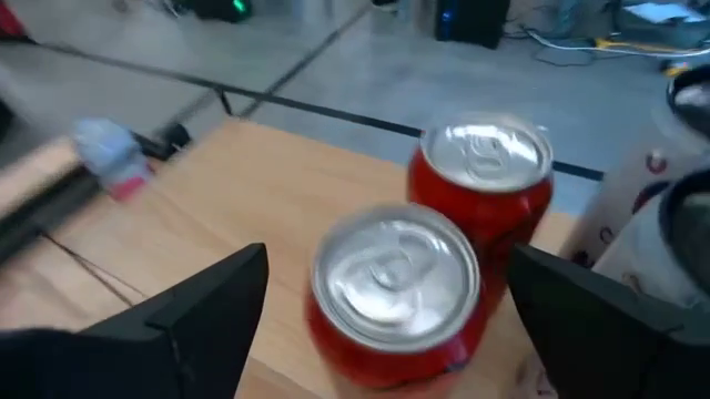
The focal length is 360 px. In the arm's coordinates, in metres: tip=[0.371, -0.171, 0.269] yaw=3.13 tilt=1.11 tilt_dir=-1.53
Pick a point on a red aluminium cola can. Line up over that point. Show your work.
Red aluminium cola can: at (394, 297)
Where the gripper would land: (391, 279)
Gap right in the image ~ 0.001 m
Gap up in the image ~ -0.006 m
Image right, in the arm's axes = (cos(yaw), sin(yaw)) = (cos(3.13), sin(3.13)) = (-1.000, 0.012)
Image up, in the arm's axes = (-sin(yaw), cos(yaw)) = (-0.012, -1.000)
Move = gap right * image right + gap up * image up = 0.001 * (-1.000, 0.012) + (-0.006) * (-0.012, -1.000) = (-0.001, 0.006) m
New position = tip + move = (0.371, -0.171) + (-0.001, 0.006) = (0.370, -0.165) m
Distance to move = sqrt((-0.001)**2 + 0.006**2) = 0.006 m
Lined up to begin with (within 0.02 m)? 0.006 < 0.02, so yes
